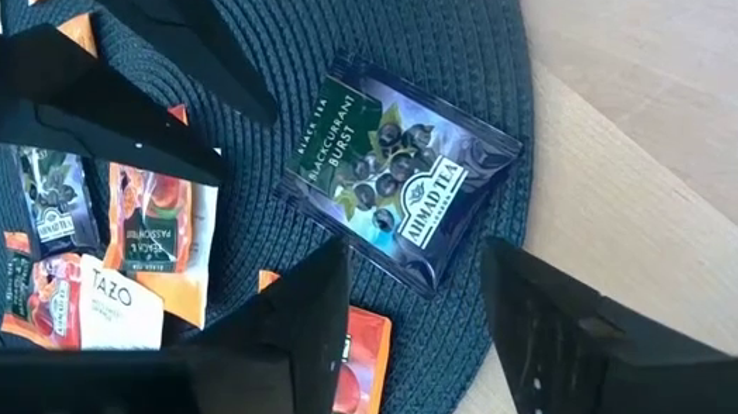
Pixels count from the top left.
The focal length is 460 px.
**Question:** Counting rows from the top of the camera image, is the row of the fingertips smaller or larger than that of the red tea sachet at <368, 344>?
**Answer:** smaller

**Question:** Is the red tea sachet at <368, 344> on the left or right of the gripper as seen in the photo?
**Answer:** left

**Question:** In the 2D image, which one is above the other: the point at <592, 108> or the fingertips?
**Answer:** the point at <592, 108>

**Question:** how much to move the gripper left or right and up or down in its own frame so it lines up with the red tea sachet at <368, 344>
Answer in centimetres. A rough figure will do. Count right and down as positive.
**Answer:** (-1, 6)

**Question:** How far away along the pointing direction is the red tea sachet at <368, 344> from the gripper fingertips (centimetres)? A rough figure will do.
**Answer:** 5

